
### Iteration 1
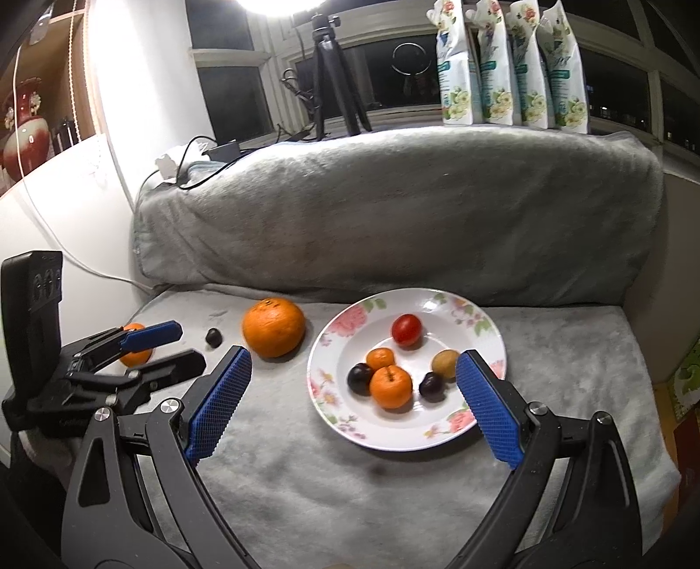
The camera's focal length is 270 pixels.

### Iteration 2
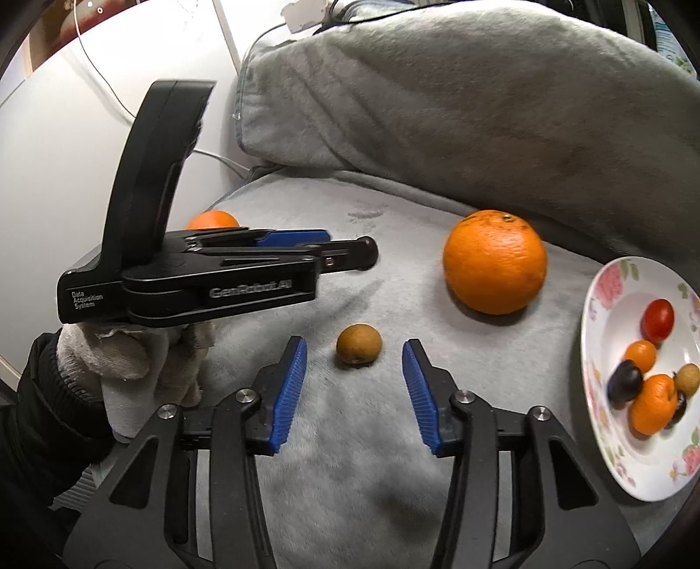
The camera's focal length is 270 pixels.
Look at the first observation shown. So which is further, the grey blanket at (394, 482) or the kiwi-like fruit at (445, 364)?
the kiwi-like fruit
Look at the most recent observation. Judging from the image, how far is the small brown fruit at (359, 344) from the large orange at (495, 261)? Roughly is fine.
9 centimetres
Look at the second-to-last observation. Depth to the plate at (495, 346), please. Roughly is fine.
21 centimetres
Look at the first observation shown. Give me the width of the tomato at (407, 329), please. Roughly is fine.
3 centimetres
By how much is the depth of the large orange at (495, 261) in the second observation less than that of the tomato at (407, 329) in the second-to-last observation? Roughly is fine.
12 centimetres
